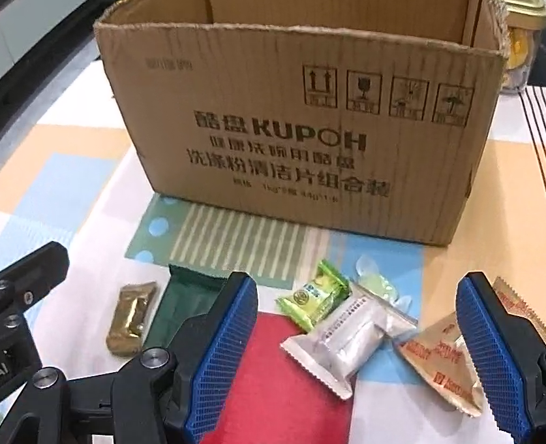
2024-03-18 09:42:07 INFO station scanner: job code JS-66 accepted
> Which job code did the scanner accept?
The scanner accepted job code JS-66.
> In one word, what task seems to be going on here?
Packing
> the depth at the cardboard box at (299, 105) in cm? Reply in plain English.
The camera is separated from the cardboard box at (299, 105) by 19.5 cm.
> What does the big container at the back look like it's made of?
It looks like it's made of cardboard.
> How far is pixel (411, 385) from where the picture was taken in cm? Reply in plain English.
The camera sees pixel (411, 385) at a depth of 20.9 cm.
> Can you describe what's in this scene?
A brown box with printed lettering stands on a colourful striped and patterned surface, with several small wrapped packets lying in front of it. Dark gripper parts reach in from the bottom and sides of the view. Green and red areas show on the surface near the packets.
